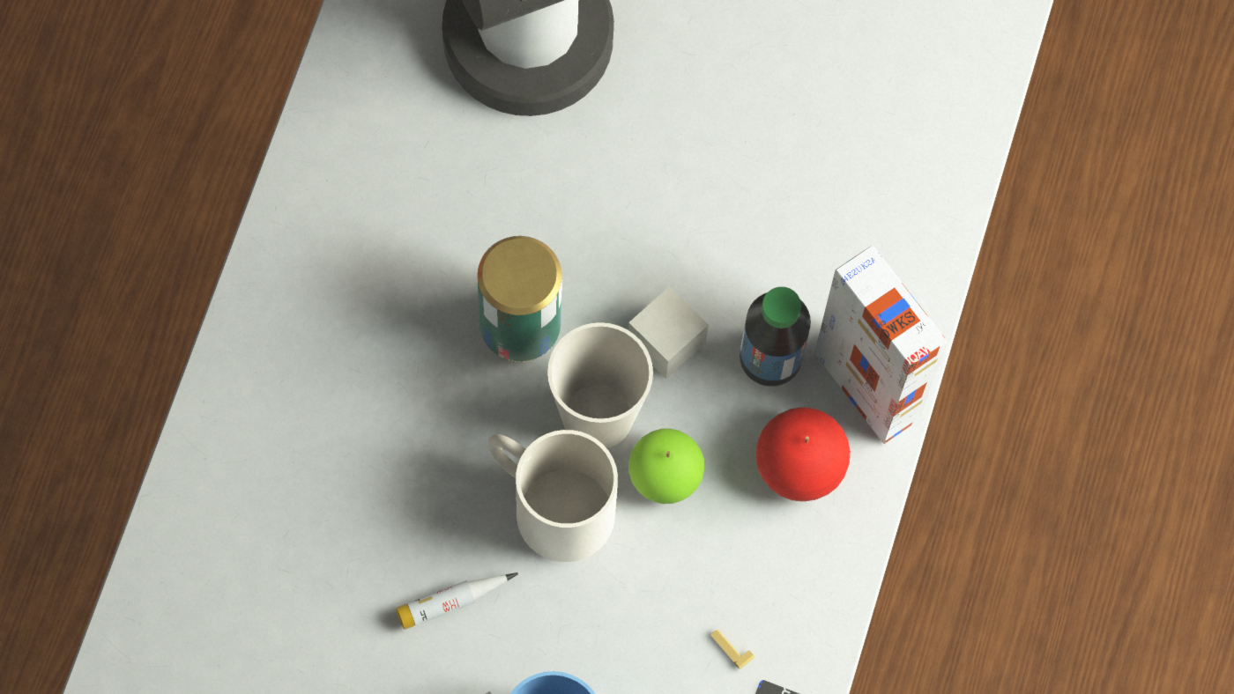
- Let me know the depth of the point at x=839, y=280. [centimetres]
= 247
- Can you tell how far the point at x=994, y=687 is from the camera? [centimetres]
= 353
- Let me check the distance from the hex key at x=732, y=651 to the marker at x=448, y=600. [centimetres]
= 23
- Not the pixel distance, the real one: how far is the box at x=879, y=344 from the block at x=669, y=331? [centimetres]
= 20
- How far apart, point to point, are the point at x=839, y=280 and the point at x=1193, y=510? [centimetres]
= 124
- If I'm looking through this camera, how far away is the marker at x=448, y=600? [centimetres]
= 256
- Camera-to-point at x=1193, y=510 range? [centimetres]
= 360
